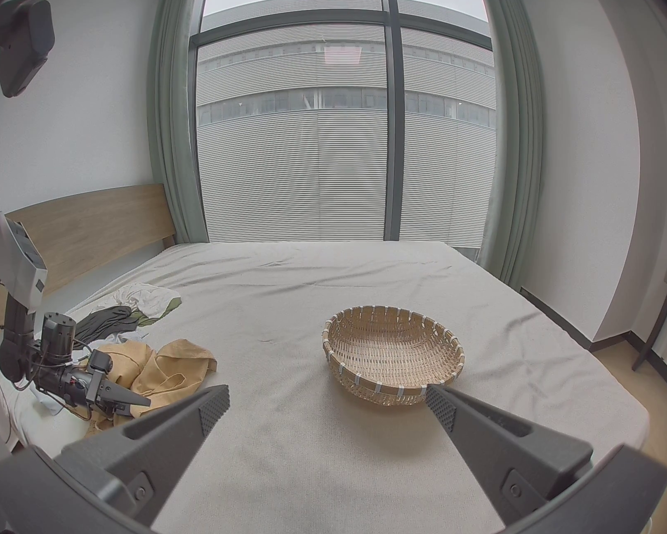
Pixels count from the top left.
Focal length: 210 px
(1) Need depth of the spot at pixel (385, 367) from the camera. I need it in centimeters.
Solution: 41.8cm.
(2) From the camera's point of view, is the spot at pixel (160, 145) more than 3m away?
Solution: No.
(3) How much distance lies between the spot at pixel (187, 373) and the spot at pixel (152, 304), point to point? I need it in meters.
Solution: 0.419m.
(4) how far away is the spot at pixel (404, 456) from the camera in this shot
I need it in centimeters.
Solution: 23.6cm.
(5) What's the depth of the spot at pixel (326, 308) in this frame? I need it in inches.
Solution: 24.8in.
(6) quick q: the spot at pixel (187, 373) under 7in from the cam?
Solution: No.
